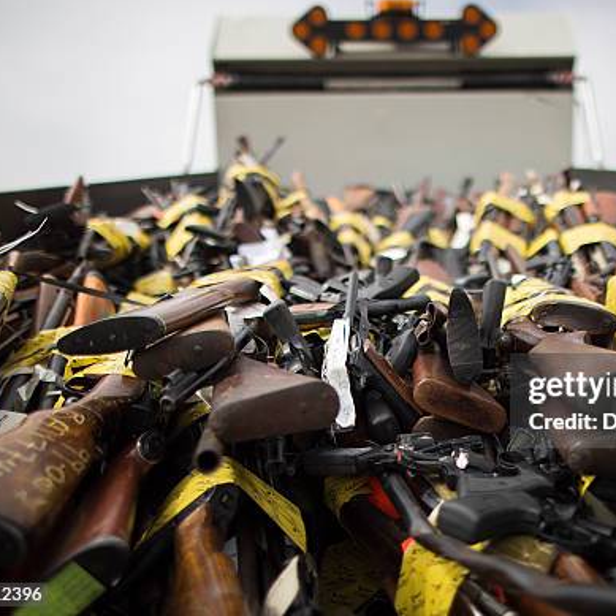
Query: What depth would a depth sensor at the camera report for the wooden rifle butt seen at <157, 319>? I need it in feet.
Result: About 4.2 ft.
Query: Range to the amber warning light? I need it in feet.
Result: It's about 14.6 ft away.
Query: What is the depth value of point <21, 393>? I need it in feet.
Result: The depth is 5.3 ft.
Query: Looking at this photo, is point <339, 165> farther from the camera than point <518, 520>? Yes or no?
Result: yes
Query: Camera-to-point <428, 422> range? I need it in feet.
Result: 4.8 ft from the camera.
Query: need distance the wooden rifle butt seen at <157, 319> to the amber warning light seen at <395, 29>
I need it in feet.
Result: It comes to 11.5 ft.
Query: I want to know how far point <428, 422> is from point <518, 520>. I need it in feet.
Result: About 1.1 ft.
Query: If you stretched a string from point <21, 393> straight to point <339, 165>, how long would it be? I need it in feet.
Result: ~10.5 ft
